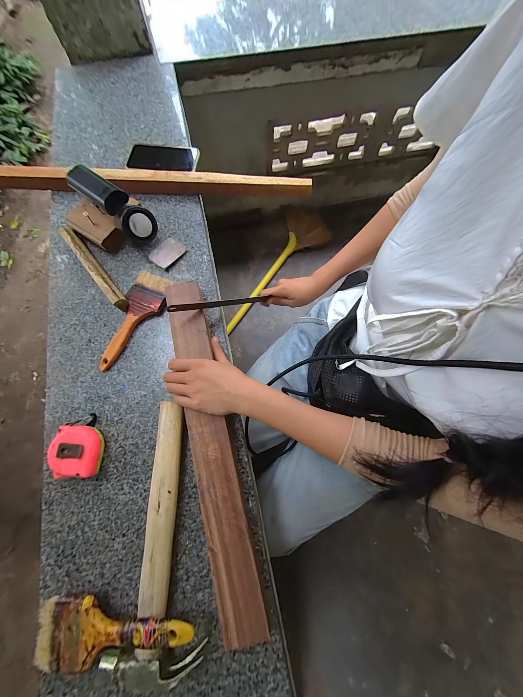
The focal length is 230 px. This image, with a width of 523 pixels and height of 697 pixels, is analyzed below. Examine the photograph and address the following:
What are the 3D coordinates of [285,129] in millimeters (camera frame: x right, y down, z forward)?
(97, -868, 924)

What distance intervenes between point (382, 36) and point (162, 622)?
52.78 inches

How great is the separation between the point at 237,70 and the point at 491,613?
6.175 feet

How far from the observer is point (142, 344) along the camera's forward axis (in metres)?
0.401

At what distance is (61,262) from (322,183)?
1209 mm

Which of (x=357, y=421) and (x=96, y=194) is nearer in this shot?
(x=357, y=421)

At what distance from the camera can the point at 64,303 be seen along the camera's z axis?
0.422m

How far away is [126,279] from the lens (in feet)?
1.431

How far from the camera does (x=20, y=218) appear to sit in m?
1.708

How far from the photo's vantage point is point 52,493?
340 millimetres

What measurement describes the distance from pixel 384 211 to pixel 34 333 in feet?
6.514

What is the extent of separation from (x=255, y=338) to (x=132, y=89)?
0.811 metres

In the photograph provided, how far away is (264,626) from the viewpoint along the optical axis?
0.278m

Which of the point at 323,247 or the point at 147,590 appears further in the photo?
the point at 323,247

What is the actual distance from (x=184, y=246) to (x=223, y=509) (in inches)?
17.55

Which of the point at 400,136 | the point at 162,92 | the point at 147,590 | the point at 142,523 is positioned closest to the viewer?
the point at 147,590

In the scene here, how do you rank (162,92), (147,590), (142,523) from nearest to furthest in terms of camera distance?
(147,590), (142,523), (162,92)

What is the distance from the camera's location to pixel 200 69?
633 millimetres

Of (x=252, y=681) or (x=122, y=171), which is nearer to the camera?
(x=252, y=681)

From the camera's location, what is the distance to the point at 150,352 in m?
0.398

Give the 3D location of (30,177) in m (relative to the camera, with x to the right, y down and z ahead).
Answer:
(-0.462, -0.341, 0.466)

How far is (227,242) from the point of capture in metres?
1.122

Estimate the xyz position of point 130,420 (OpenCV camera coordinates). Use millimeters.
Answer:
(-206, 114, 367)
